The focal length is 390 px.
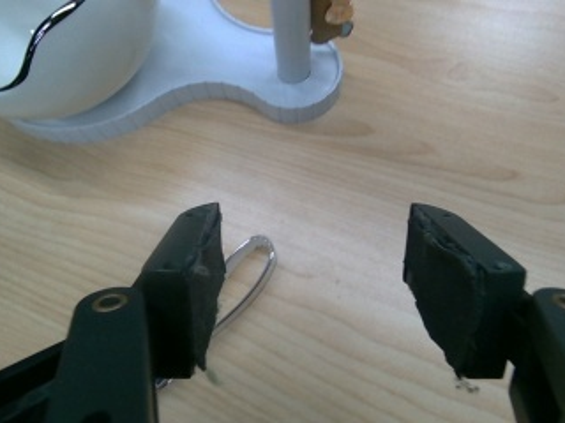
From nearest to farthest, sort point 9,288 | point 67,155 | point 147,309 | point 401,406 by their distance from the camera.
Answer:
point 147,309, point 401,406, point 9,288, point 67,155

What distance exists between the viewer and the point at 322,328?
0.193 meters

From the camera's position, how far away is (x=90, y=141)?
23.9 centimetres

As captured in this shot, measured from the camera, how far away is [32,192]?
0.231 meters

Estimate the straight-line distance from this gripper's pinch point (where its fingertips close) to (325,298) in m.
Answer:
0.095

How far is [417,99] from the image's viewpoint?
0.760ft

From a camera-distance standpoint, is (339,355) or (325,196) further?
(325,196)

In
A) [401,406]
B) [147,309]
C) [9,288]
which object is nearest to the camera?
[147,309]

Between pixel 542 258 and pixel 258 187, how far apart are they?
155 mm

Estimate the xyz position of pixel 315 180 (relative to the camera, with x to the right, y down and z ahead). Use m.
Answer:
(0.019, -0.018, 0.220)

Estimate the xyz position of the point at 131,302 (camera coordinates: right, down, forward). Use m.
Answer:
(-0.026, 0.016, 0.066)

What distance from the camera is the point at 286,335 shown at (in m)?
0.193

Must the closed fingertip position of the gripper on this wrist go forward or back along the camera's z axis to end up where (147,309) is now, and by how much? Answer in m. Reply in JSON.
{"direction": "back", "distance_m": 0.044}

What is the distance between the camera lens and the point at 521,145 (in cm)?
21.7

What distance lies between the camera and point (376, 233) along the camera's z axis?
0.679ft

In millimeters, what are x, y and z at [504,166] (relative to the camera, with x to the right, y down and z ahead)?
(124, -25, 214)

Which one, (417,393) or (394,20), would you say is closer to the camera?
(417,393)

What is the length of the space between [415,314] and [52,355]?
16.8cm

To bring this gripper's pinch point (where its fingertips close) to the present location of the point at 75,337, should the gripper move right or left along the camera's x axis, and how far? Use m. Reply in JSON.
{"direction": "left", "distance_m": 0.041}

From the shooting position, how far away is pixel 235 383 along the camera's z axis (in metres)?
0.188

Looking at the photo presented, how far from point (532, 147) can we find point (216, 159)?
182 millimetres

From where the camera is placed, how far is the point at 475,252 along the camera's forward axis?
7.4 centimetres

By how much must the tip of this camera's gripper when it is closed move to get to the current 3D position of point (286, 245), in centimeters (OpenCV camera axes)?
(-0.7, 1.2, 9.6)

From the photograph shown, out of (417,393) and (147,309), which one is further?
(417,393)

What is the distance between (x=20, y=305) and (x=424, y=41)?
0.287 meters

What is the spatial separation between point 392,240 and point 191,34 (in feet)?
0.585
